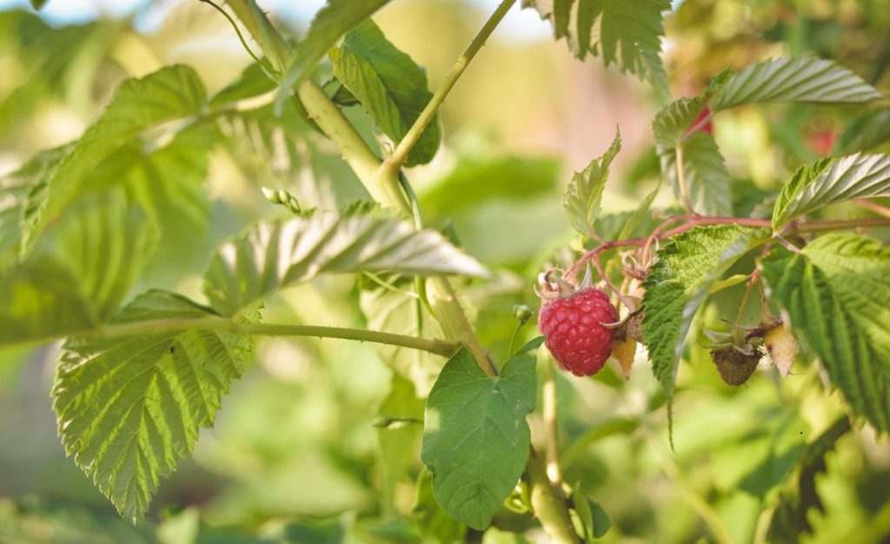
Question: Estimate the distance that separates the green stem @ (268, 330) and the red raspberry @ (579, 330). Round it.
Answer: Approximately 8 cm.

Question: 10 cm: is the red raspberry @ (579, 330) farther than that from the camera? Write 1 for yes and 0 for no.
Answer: 1

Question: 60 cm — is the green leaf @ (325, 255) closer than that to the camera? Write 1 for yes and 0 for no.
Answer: 1

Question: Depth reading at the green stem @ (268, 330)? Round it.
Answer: Approximately 28 cm.

